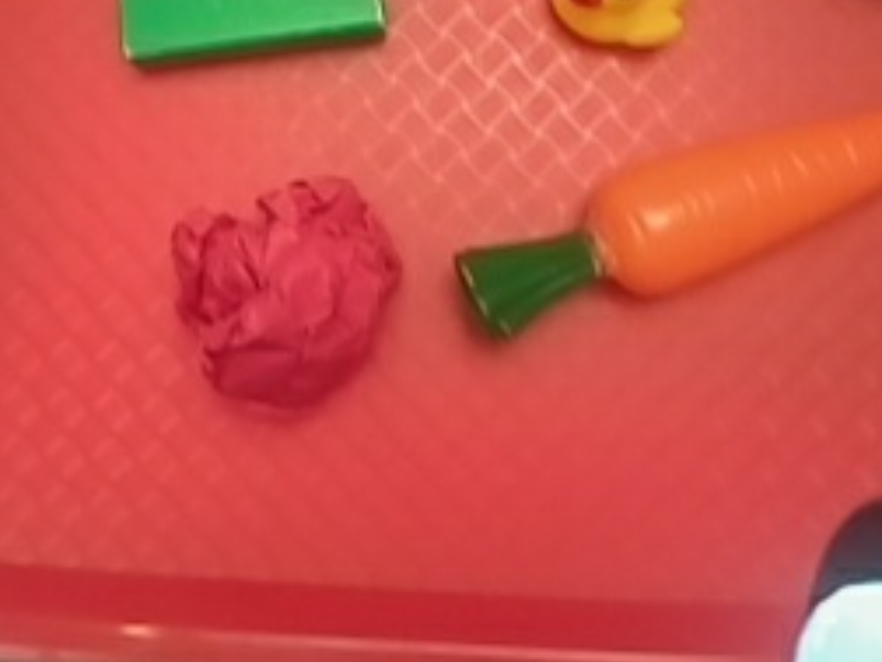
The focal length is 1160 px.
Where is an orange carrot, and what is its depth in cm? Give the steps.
Pixel: (680, 218)
Endpoints: (706, 149), (743, 259)
Span in pixels = sqrt((743 - 706)**2 + (259 - 149)**2) = 116 px
Actual span ~ 2.6 cm
Distance = focal length * actual span / span in pixels = 1160 * 2.6 / 116 = 26.0 cm
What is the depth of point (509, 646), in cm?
25.7
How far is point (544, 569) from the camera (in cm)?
26.7
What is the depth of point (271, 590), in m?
0.270
